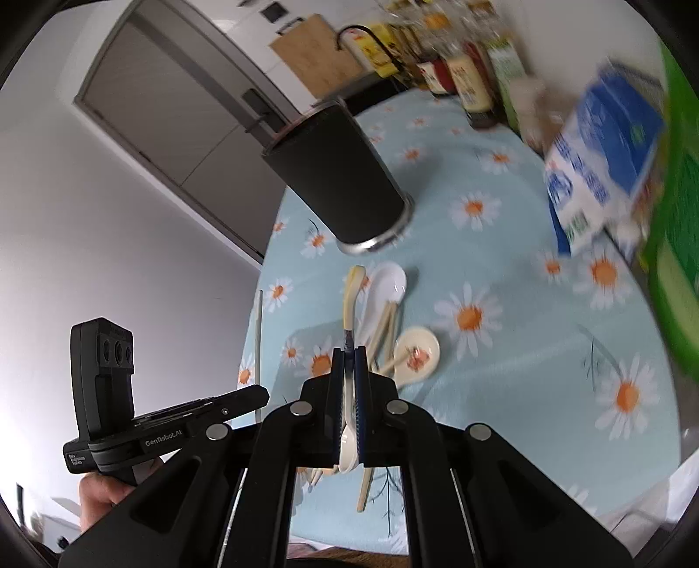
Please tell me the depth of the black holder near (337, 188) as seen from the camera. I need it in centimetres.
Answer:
26.2 cm
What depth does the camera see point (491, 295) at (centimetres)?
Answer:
20.9 cm
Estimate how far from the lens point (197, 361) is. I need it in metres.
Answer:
1.305 m
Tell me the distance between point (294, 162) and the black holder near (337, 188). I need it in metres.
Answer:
0.052 m
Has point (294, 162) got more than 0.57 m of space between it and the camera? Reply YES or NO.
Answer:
NO
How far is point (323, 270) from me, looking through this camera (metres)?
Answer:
0.358 m
